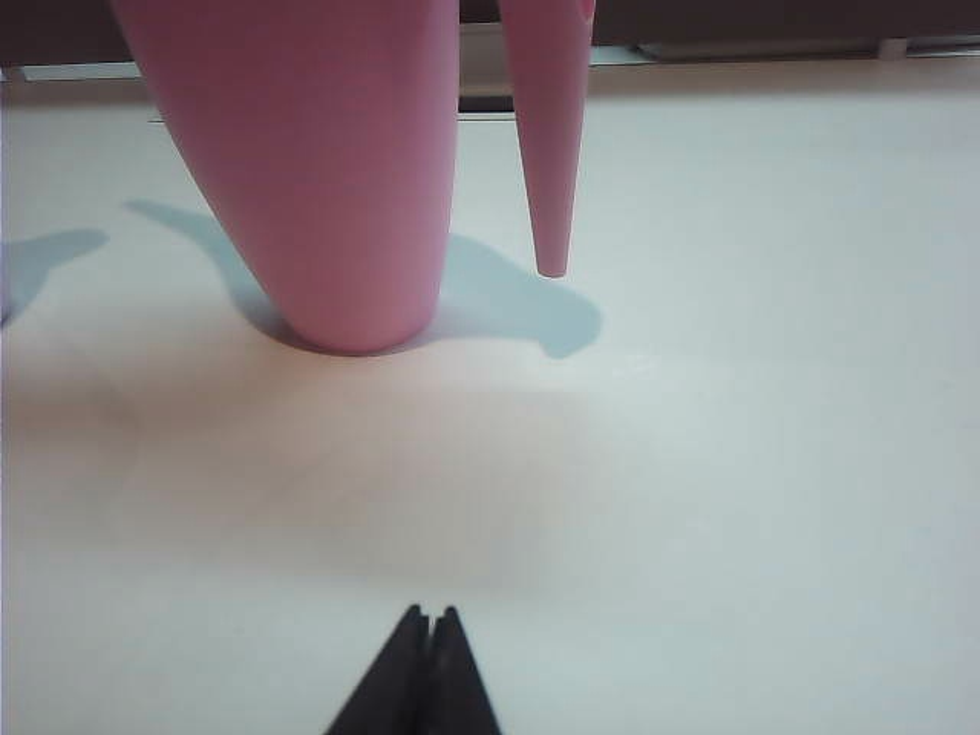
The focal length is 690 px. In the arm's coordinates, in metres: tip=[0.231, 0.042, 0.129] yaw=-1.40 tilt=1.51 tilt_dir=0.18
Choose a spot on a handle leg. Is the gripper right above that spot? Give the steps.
Handle leg: pixel (548, 138)
Spot straight below the gripper: below the picture
Gap right in the picture ≈ 0.023 m
Gap up in the picture ≈ 0.201 m
Picture right, in the arm's axes = (cos(yaw), sin(yaw)) = (cos(-1.40), sin(-1.40)) = (0.170, -0.985)
Picture up, in the arm's axes = (-sin(yaw), cos(yaw)) = (0.985, 0.170)
Move = gap right × picture right + gap up × picture up = 0.023 × (0.170, -0.985) + 0.201 × (0.985, 0.170) = (0.202, 0.012) m
Goal = tip + move = (0.231, 0.042) + (0.202, 0.012) = (0.433, 0.054) m
Length of the move = √(0.202² + 0.012²) = 0.202 m
Lined up (within 0.02 m)? 0.202 ≥ 0.02, so no
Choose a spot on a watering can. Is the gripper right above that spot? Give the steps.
Watering can: pixel (307, 169)
Spot straight below the gripper: below the picture
Gap right in the picture ≈ -0.063 m
Gap up in the picture ≈ 0.178 m
Picture right, in the arm's axes = (cos(yaw), sin(yaw)) = (cos(-1.40), sin(-1.40)) = (0.170, -0.985)
Picture up, in the arm's axes = (-sin(yaw), cos(yaw)) = (0.985, 0.170)
Move = gap right × picture right + gap up × picture up = -0.063 × (0.170, -0.985) + 0.178 × (0.985, 0.170) = (0.165, 0.092) m
Goal = tip + move = (0.231, 0.042) + (0.165, 0.092) = (0.396, 0.134) m
Length of the move = √(0.165² + 0.092²) = 0.189 m
Lined up (within 0.02 m)? 0.189 ≥ 0.02, so no
